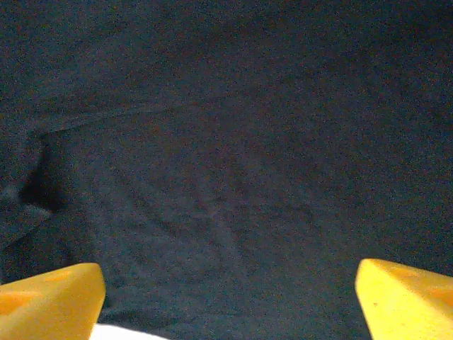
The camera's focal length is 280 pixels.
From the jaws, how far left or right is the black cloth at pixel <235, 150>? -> It comes to 0.5 cm to the right.
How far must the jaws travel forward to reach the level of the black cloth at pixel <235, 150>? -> Looks like 11.1 cm.
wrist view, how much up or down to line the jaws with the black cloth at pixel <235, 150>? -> Move 0.2 cm up.
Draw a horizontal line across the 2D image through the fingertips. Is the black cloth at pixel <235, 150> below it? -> No.
